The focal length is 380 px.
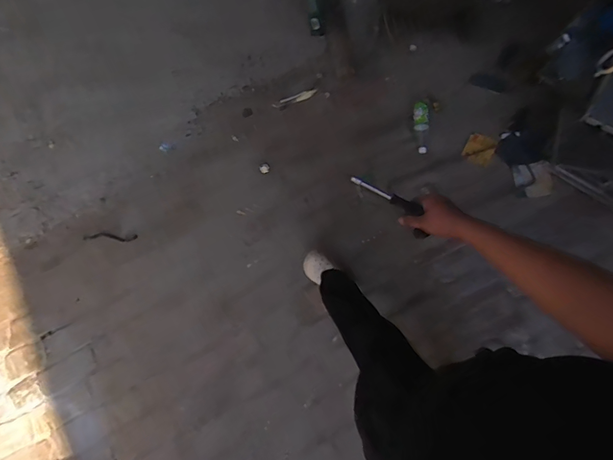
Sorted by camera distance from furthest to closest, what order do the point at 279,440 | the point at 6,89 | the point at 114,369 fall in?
1. the point at 6,89
2. the point at 114,369
3. the point at 279,440

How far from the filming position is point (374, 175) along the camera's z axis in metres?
1.549

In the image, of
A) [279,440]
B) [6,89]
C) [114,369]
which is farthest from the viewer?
[6,89]

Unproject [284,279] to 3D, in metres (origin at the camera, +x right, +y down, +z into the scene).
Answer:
(-0.084, 0.191, 1.502)

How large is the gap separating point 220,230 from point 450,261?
3.015 ft

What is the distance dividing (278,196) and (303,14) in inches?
31.74

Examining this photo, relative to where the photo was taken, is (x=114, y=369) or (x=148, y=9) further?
(x=148, y=9)

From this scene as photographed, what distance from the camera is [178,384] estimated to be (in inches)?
59.99

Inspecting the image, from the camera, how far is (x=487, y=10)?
155.4 cm

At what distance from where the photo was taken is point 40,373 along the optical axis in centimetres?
158.8

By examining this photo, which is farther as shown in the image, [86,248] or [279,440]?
[86,248]

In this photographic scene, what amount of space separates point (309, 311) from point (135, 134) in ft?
3.551

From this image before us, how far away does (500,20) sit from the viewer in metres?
1.527

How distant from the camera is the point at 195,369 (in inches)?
59.71

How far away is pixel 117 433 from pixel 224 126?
1294 millimetres

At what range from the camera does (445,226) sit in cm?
59.7

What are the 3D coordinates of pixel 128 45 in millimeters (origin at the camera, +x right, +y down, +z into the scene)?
(-823, -857, 1776)

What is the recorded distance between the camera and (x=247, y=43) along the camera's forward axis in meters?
1.741

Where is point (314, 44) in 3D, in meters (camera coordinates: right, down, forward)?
(0.038, -0.834, 1.673)

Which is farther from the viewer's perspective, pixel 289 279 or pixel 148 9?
pixel 148 9

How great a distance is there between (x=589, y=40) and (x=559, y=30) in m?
0.214

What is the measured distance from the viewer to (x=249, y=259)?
1.550 metres

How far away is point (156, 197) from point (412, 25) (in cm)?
129.5
